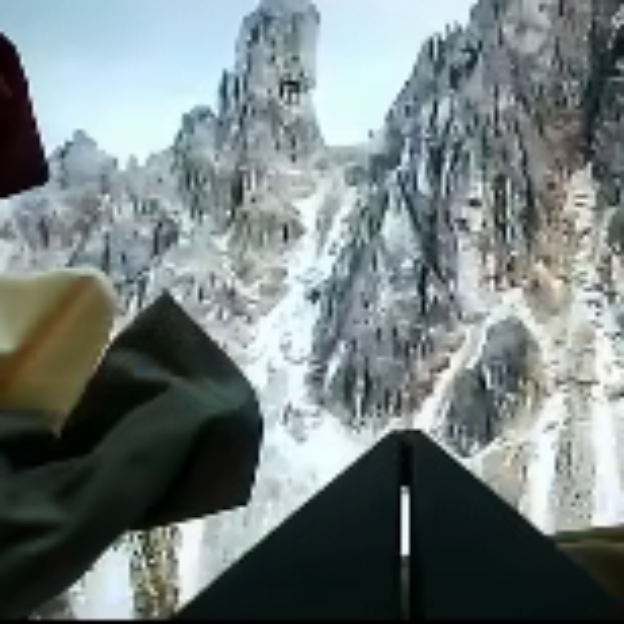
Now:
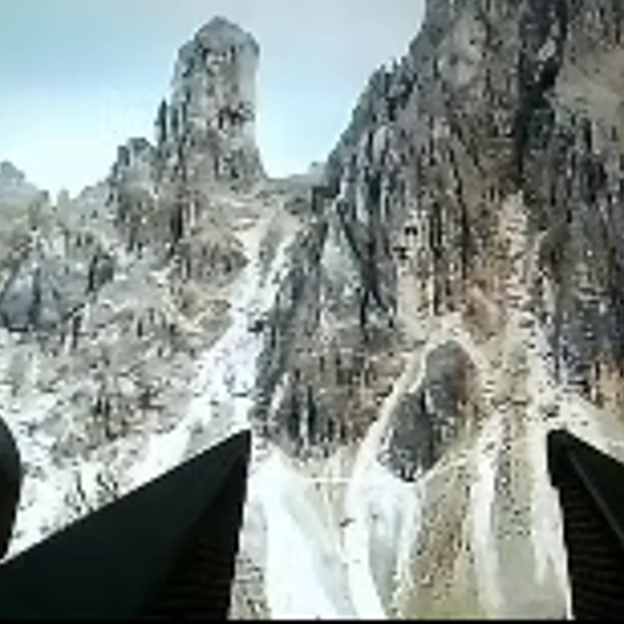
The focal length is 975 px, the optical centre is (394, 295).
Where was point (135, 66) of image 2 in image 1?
[374, 34]
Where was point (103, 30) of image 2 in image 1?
out of view
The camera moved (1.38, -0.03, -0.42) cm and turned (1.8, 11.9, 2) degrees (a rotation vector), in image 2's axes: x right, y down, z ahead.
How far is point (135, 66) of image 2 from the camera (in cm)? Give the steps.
In image 1: (374, 34)
Lens distortion: small
With the camera's turn undone = (374, 34) rotated by (-1.8, -11.9, -2) degrees = (160, 64)
Parallax in x = 160 - 135 = 25 px
Pixels from centre = 160 - 394 = -234 px
Depth = (focal length × move right - pixels from centre × move ahead) / parallax = (975 × 1.38 - (-234) × (-0.42)) / 25 = (1345.5 - 98.28) / 25 = 1247.22 / 25 = 49.9 cm
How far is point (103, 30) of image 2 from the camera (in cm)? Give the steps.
In image 1: out of view, so can't triangulate
Estimated depth ≈ 50.7 cm
